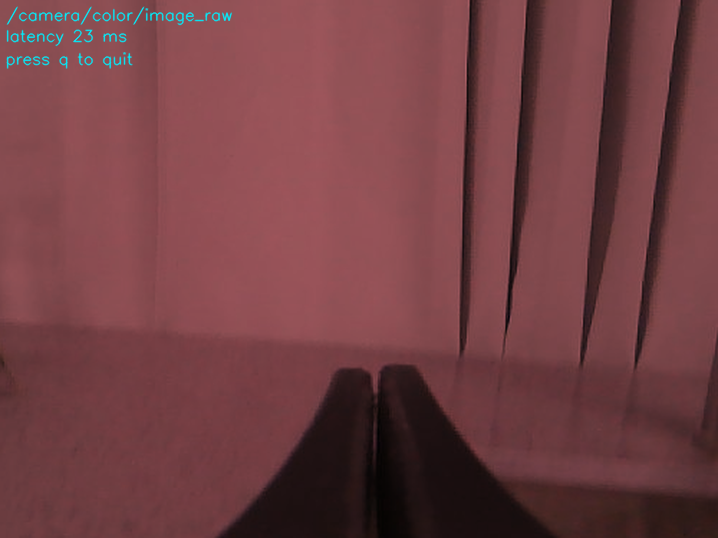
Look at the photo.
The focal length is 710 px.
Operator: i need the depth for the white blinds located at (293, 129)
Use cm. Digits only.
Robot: 58.5
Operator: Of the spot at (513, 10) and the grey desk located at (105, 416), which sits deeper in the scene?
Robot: spot at (513, 10)
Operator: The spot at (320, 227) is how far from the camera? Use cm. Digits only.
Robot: 60.5
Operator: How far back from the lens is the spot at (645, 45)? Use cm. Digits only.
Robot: 56.5
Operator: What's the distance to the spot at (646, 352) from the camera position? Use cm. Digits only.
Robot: 63.2
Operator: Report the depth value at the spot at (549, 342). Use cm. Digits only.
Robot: 62.6
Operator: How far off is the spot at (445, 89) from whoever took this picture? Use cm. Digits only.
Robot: 57.8
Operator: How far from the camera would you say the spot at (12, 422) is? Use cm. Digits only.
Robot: 44.4
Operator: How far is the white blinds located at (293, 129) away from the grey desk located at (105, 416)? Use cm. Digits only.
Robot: 26.8
